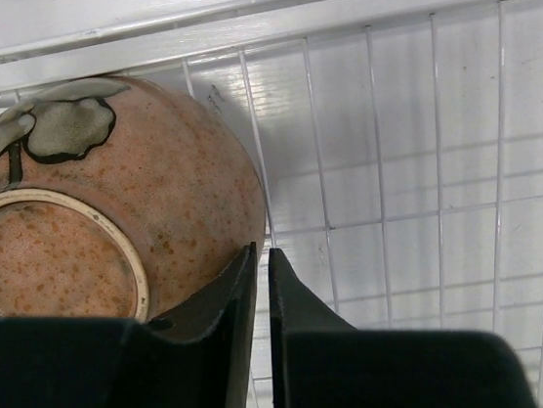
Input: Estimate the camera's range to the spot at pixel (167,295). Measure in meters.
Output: About 0.129 m.
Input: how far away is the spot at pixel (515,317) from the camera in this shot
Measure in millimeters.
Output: About 240 mm.
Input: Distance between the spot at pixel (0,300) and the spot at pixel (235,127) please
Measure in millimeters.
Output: About 136 mm.
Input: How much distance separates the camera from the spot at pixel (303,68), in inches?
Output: About 8.1 in.
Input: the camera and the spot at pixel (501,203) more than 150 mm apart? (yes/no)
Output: Yes.
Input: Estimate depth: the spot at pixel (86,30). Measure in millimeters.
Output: About 207 mm.
